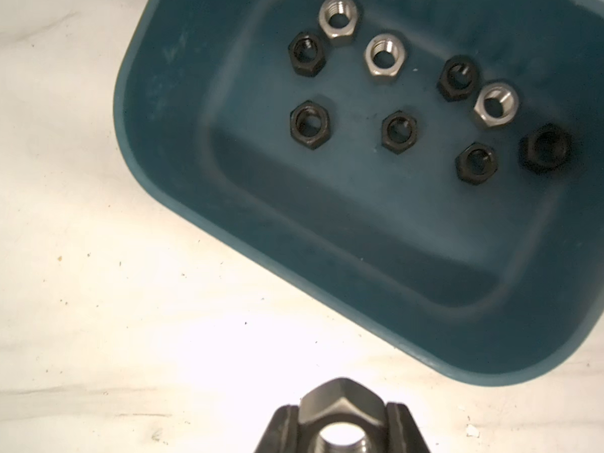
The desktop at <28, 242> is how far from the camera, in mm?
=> 262
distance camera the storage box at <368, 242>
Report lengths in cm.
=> 21.3
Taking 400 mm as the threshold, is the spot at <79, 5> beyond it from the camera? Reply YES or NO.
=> NO.
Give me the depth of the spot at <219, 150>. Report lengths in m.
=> 0.233
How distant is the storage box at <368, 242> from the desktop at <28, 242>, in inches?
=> 9.3
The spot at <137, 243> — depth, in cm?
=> 24.6
